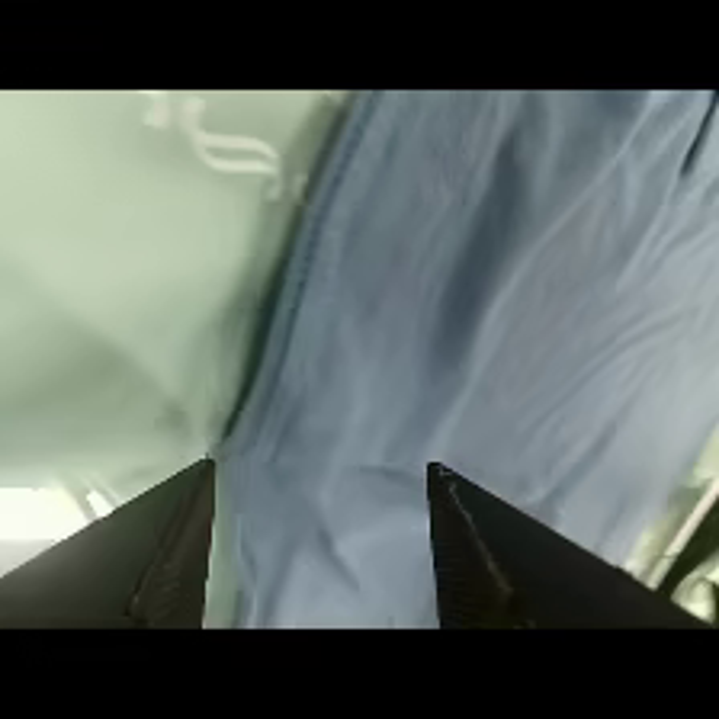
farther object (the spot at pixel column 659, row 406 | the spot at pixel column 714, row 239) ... the spot at pixel column 659, row 406
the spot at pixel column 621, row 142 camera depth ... 0.272 m
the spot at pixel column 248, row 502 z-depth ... 0.219 m
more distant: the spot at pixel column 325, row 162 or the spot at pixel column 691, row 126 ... the spot at pixel column 691, row 126
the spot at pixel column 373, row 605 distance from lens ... 0.318 m
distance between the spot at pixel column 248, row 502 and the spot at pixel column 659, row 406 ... 0.349 m
